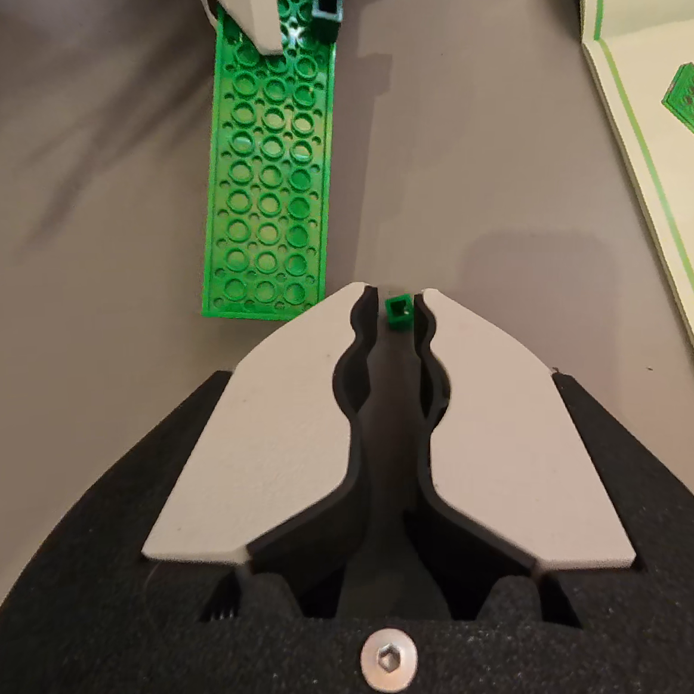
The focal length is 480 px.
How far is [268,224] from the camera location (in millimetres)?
134

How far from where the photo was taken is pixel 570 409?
0.08 m

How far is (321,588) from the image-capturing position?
5.60 inches

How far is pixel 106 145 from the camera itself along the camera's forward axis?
0.19 m

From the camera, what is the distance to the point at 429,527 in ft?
0.24

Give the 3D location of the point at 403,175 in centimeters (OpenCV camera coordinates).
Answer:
(2.2, -6.1, 16.6)

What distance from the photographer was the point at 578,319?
145 millimetres

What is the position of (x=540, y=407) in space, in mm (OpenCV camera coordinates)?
(36, 11, 84)

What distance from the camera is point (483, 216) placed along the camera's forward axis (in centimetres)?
15.8

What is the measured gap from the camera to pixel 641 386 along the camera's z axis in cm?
13.8

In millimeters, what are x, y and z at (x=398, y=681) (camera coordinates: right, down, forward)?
(6, 35, 52)

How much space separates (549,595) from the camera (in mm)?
60

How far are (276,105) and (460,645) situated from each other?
0.433 feet
